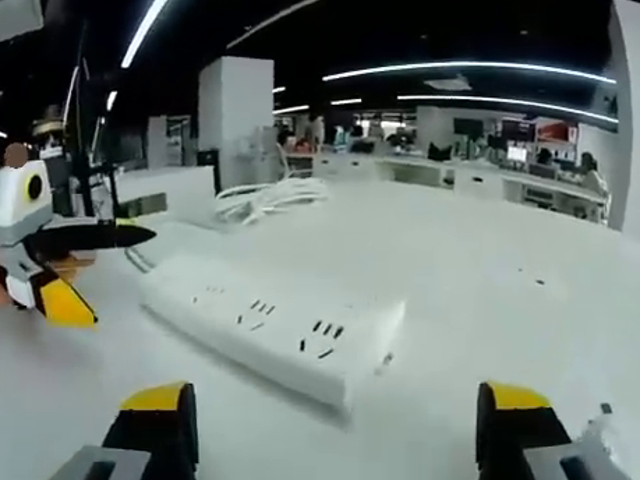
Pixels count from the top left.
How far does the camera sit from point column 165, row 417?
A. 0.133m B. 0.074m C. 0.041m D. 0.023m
B.
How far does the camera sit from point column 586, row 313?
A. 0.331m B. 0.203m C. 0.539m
B.
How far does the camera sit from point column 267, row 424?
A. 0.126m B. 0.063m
A.
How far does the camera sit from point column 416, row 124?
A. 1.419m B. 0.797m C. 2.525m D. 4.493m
D.
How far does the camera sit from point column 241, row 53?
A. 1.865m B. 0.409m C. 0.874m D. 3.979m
D.
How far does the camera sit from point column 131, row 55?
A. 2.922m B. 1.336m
A.
